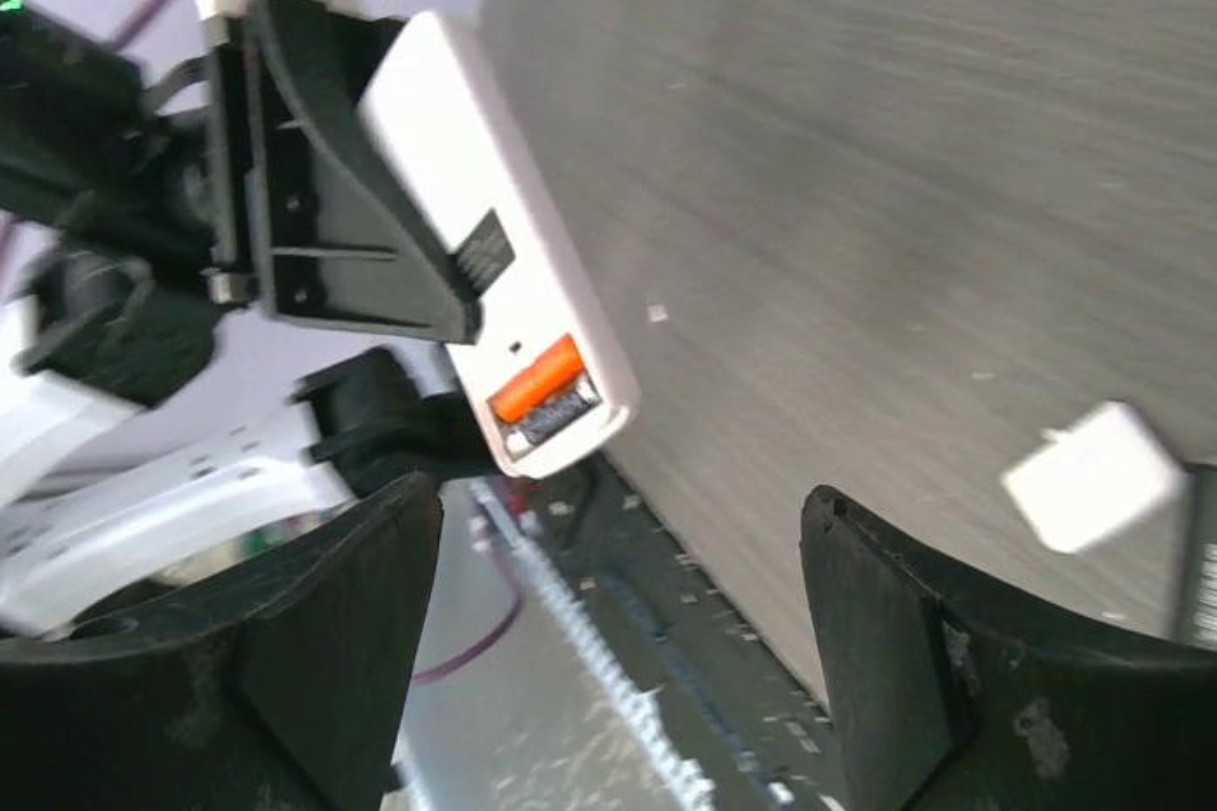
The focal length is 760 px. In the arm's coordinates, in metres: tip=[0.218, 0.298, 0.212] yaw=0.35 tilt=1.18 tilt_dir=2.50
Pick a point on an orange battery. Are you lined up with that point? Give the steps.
Orange battery: pixel (558, 365)
Spot straight below the gripper: (1061, 461)
Error right in the image ~ -0.045 m
Error up in the image ~ 0.029 m
Image right, in the arm's axes = (cos(yaw), sin(yaw)) = (cos(0.35), sin(0.35)) = (0.939, 0.343)
Image up, in the arm's axes = (-sin(yaw), cos(yaw)) = (-0.343, 0.939)
Move = error right * image right + error up * image up = -0.045 * (0.939, 0.343) + 0.029 * (-0.343, 0.939) = (-0.052, 0.012) m
Goal = tip + move = (0.218, 0.298) + (-0.052, 0.012) = (0.166, 0.310) m
Distance to move = sqrt((-0.052)**2 + 0.012**2) = 0.053 m
Lined up (within 0.02 m)? 0.053 >= 0.02, so no
